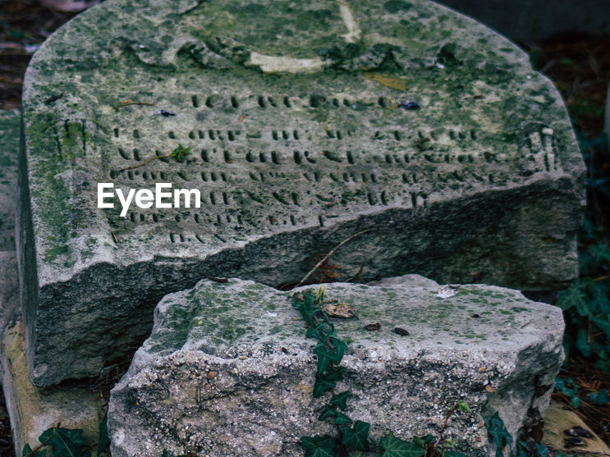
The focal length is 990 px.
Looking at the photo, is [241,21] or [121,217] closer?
[121,217]

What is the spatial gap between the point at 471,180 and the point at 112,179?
941 millimetres

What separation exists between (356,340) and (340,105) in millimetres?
903

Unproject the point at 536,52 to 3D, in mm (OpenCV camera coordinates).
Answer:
(1045, -801, 4568)

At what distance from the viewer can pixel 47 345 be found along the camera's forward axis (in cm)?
234

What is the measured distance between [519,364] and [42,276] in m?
1.08

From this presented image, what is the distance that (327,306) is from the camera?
7.52 ft

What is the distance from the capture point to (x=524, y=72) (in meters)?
2.99

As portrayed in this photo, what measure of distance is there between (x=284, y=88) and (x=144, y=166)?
530 millimetres

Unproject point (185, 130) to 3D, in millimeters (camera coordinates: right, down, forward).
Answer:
(-327, -267, 2690)

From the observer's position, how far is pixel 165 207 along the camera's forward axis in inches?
98.3

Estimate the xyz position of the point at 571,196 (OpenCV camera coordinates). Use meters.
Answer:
(0.70, -0.09, 2.69)

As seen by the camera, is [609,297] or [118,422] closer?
[118,422]

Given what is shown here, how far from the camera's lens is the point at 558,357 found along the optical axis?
2.28 metres

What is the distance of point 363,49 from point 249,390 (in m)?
1.30

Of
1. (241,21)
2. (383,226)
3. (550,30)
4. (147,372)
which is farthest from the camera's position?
(550,30)

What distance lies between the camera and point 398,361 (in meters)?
2.13

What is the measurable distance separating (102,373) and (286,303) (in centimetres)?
53

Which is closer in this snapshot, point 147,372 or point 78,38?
point 147,372

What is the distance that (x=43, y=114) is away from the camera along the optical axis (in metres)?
2.64

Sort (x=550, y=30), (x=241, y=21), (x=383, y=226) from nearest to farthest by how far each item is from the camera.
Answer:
(x=383, y=226), (x=241, y=21), (x=550, y=30)

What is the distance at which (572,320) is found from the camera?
301 cm

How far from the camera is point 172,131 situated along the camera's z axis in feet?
8.79
